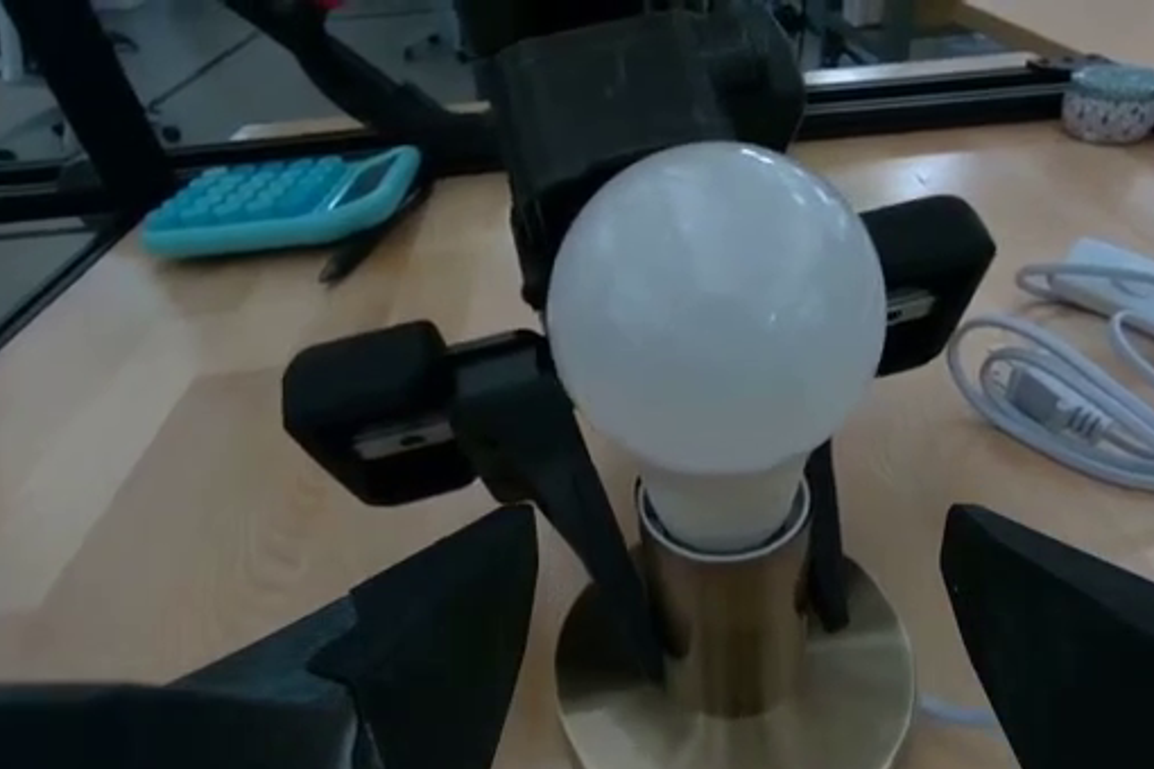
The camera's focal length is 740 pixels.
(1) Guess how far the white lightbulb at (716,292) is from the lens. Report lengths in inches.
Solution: 4.0 inches
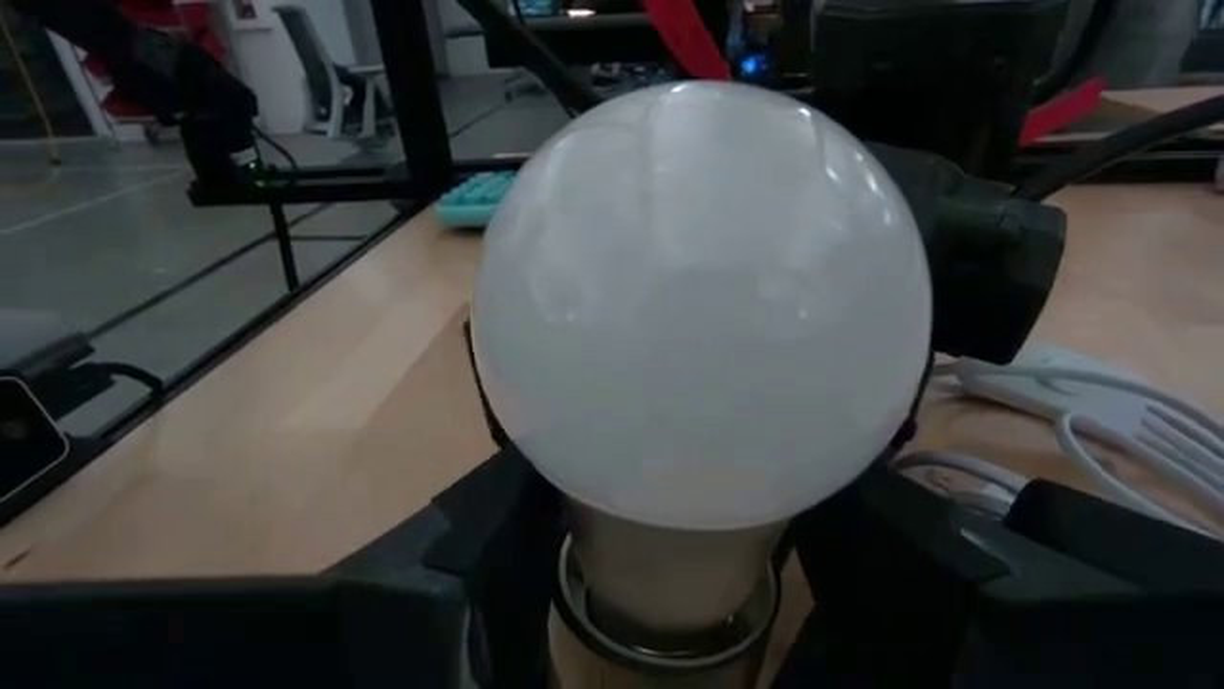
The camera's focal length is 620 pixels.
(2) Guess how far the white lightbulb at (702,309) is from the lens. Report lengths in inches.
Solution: 2.5 inches
